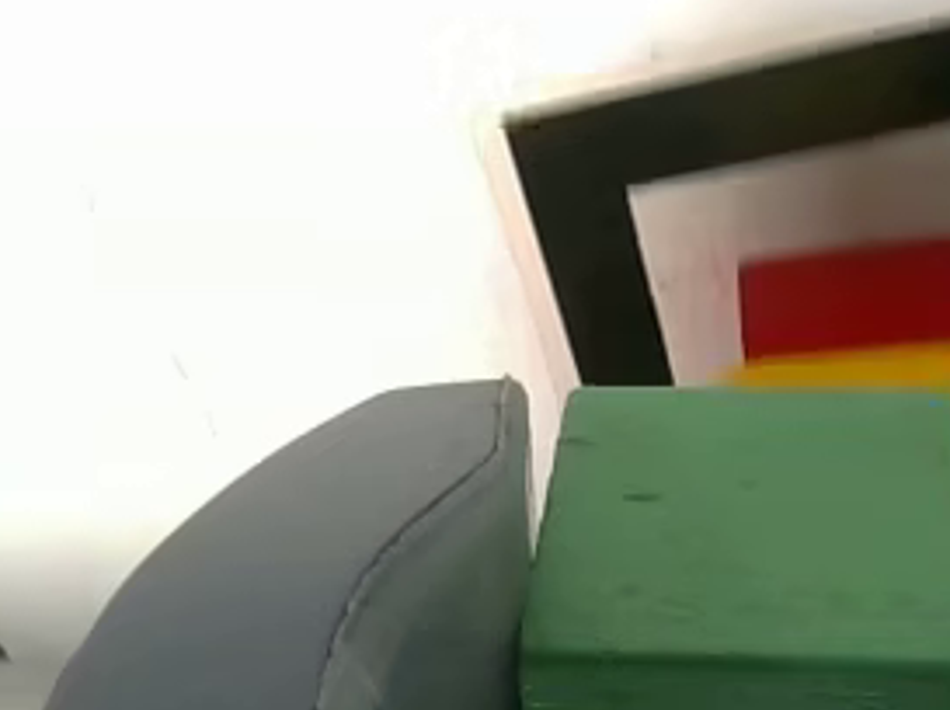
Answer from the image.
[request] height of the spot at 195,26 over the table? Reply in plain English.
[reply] Measured up from the table, the spot at 195,26 is at 0.0 centimeters.
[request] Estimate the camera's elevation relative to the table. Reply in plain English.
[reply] The camera is 22.2 centimeters above the table.
